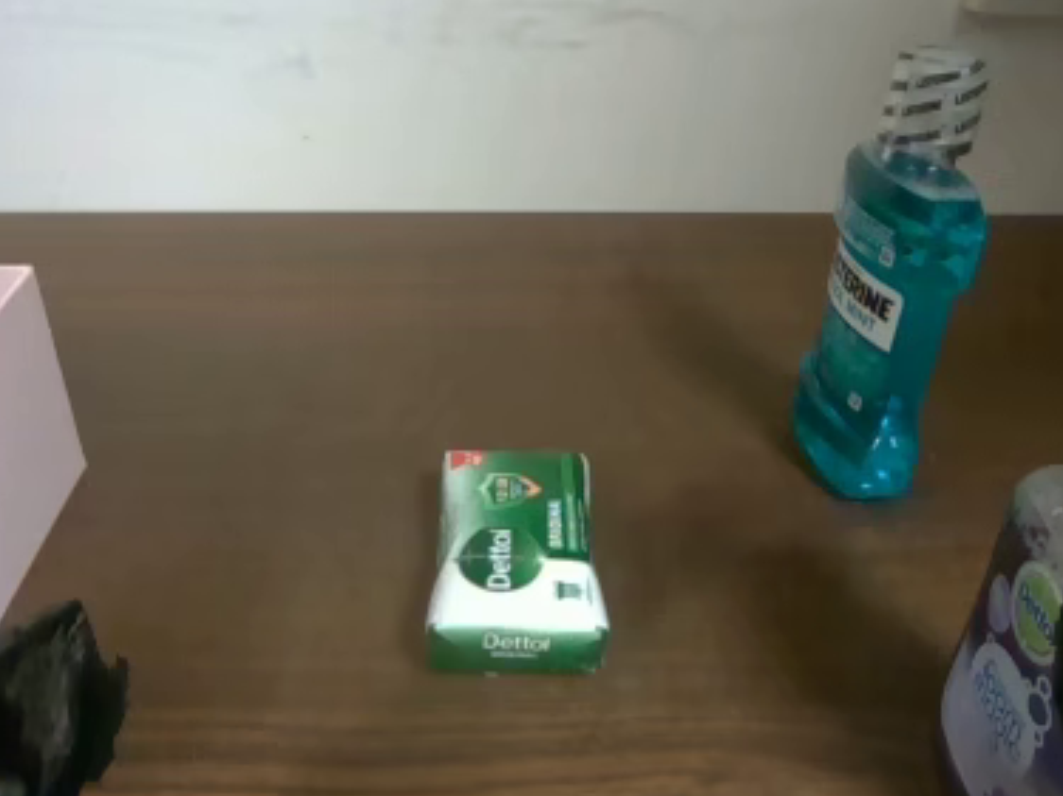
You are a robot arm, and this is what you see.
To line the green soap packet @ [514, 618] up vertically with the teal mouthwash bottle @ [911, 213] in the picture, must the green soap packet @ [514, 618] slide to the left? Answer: no
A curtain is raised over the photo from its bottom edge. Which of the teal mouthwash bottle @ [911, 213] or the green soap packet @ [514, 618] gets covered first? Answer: the green soap packet
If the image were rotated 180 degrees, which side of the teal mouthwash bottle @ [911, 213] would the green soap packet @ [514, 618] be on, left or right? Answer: right
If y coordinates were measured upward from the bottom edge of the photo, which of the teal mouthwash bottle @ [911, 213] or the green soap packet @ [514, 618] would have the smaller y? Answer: the green soap packet
